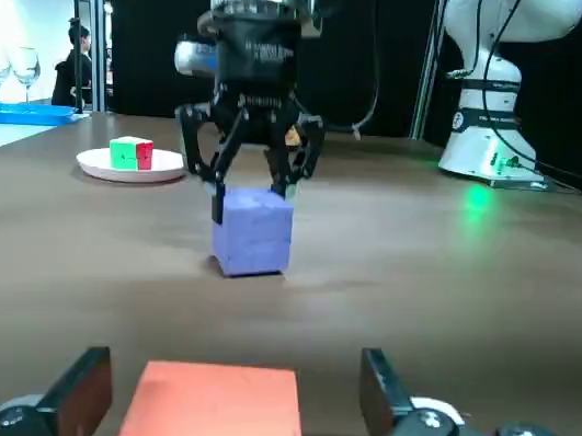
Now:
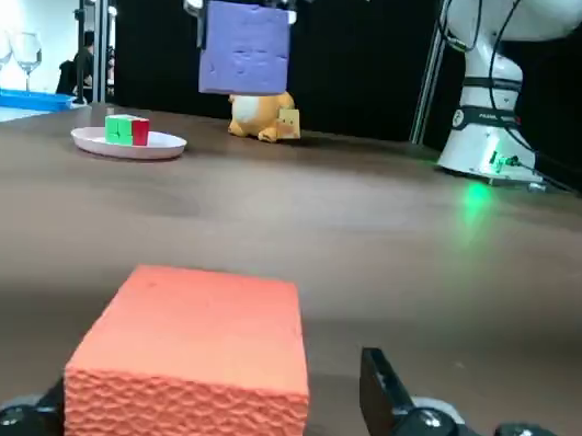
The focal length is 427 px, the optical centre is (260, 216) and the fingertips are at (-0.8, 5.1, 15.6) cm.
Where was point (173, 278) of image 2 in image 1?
[185, 376]
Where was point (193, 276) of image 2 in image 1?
[202, 372]
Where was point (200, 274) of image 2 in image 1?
[208, 368]
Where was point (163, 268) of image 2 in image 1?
[176, 365]
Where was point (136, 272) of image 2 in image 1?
[150, 369]
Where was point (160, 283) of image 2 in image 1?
[173, 384]
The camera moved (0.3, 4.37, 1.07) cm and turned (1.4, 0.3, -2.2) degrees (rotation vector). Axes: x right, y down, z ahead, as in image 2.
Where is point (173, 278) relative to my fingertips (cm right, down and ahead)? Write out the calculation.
In image 1: (185, 376)
Lens distortion: small
Corrected for the turn = (185, 376) rotated by (-1.4, -0.3, 2.2) degrees = (176, 385)
Parallax in y = 385 − 278 = 107 px
Pixels from centre = 385 − 216 = 169 px
Depth = (focal length × move down − pixels from centre × move ahead) / parallax = (427 × 4.37 − 169 × 1.07) / 107 = (1865.99 − 180.83) / 107 = 1685.16 / 107 = 15.7 cm
Right of the camera = (x − centre x) × depth / focal length = (173 − 260) × 15.7 / 427 = -3.2 cm
Down from the camera = (y − centre y) × depth / focal length = (278 − 216) × 15.7 / 427 = 2.3 cm
Offset = (right, down, depth) − fingertips = (-3.2, 2.3, 15.7) − (-0.8, 5.1, 15.6) = (-2.4, -2.8, 0.1) cm
Is that point where the fingertips would close? no
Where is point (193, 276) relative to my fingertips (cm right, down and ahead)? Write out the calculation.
In image 1: (202, 372)
Lens distortion: small
Corrected for the turn = (202, 372) rotated by (-1.4, -0.3, 2.2) degrees = (193, 382)
Parallax in y = 382 − 276 = 106 px
Pixels from centre = 382 − 216 = 166 px
Depth = (focal length × move down − pixels from centre × move ahead) / parallax = (427 × 4.37 − 166 × 1.07) / 106 = (1865.99 − 177.62) / 106 = 1688.37 / 106 = 15.9 cm
Right of the camera = (x − centre x) × depth / focal length = (193 − 260) × 15.9 / 427 = -2.5 cm
Down from the camera = (y − centre y) × depth / focal length = (276 − 216) × 15.9 / 427 = 2.2 cm
Offset = (right, down, depth) − fingertips = (-2.5, 2.2, 15.9) − (-0.8, 5.1, 15.6) = (-1.7, -2.9, 0.3) cm
Is that point where the fingertips would close? no
